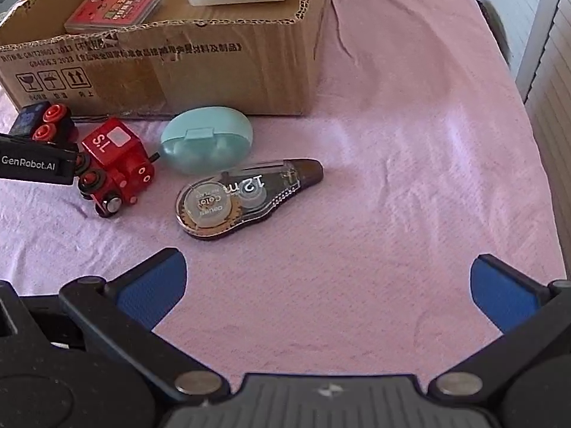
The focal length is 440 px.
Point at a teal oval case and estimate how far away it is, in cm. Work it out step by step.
Location: (204, 140)
Edge pixels: (160, 147), (252, 133)
Apparent size = √((252 - 160)² + (147 - 133)²) = 93 px
Real size ≈ 5.8 cm
Depth = focal length × real size / apparent size = 440 × 5.8 / 93 = 27.4 cm
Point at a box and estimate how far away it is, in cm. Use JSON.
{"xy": [250, 57], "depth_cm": 25.1}
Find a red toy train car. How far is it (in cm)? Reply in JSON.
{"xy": [115, 167], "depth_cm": 24.3}
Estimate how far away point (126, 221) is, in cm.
24.5
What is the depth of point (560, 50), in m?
0.548
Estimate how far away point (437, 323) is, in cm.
19.9
